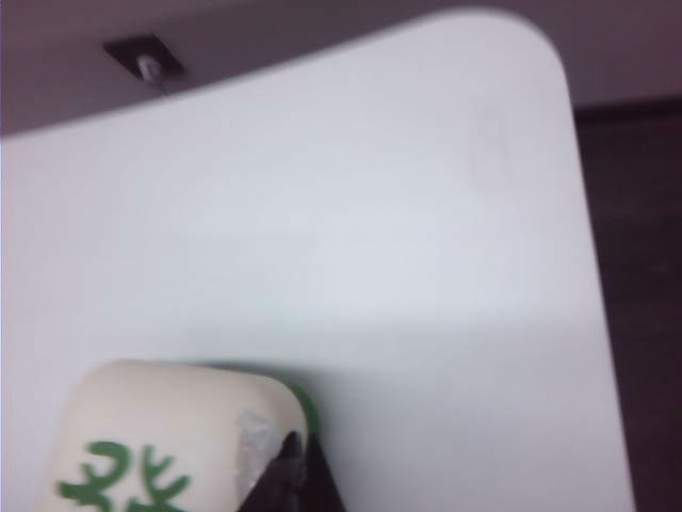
**Question:** is the camera less than 200 centimetres away from the spot at [662, 251]
**Answer:** Yes

**Question:** Does the dark fixture @ [144, 59] sit beyond the 39 centimetres mark from the camera?
**Answer:** Yes

**Question:** Please compare the foam mahjong @ [160, 448] and the spot at [650, 384] and say which is nearer to the camera.
**Answer:** The foam mahjong @ [160, 448]

**Question:** camera to the spot at [482, 92] distance pls
Give it in centimeters. No need to be exact. Don't use digits.
**Answer:** Twenty-five centimetres

**Question:** How far is the spot at [651, 422] from where the picture was taken? Give it in centimeters. No need to be exact. Don't use digits.
**Answer:** Eighty-two centimetres

**Question:** From this vantage point, how far off is the spot at [665, 355]? Give it in centimeters. No need to be exact. Don't use digits.
**Answer:** Eighty-four centimetres

**Question:** Please tell me the depth of the spot at [243, 24] as seen from the camera. Give it in centimeters. No need to be exact. Don't use digits.
**Answer:** Seventy-one centimetres

**Question:** Give the depth of the spot at [401, 289] relative to the camera. Give it in centimeters. No need to be exact. Don't use digits.
**Answer:** Twenty-three centimetres

